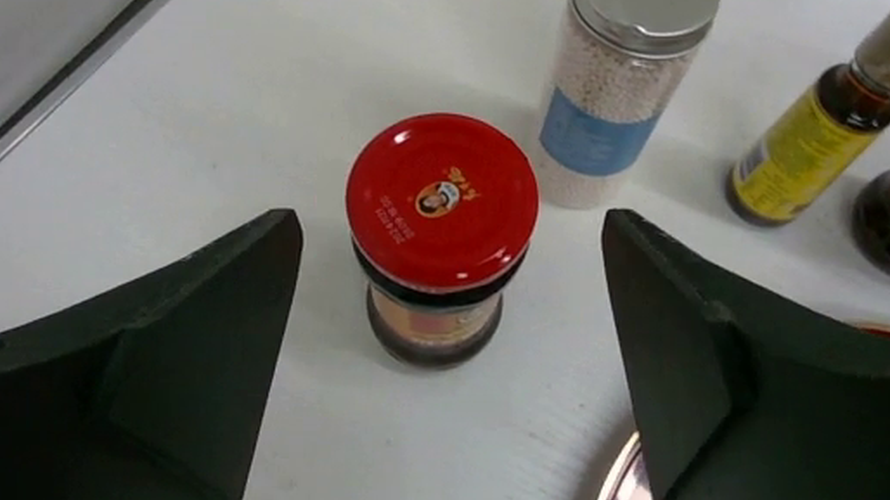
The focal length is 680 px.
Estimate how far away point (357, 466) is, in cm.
30.7
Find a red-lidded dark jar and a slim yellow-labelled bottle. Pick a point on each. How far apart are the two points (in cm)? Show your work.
Red-lidded dark jar: pixel (442, 187), depth ≈ 23.2 cm
Slim yellow-labelled bottle: pixel (847, 109), depth ≈ 29.7 cm
Offset across the image ≈ 17.9 cm
Depth offset = 29.7 − 23.2 = 6.5 cm
Distance = √(offset across the image² + depth offset²) = √(17.9² + 6.5²) = 19.0 cm
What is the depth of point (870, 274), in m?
0.374
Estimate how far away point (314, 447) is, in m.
0.310
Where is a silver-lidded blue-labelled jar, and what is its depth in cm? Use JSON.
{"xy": [643, 0], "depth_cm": 26.2}
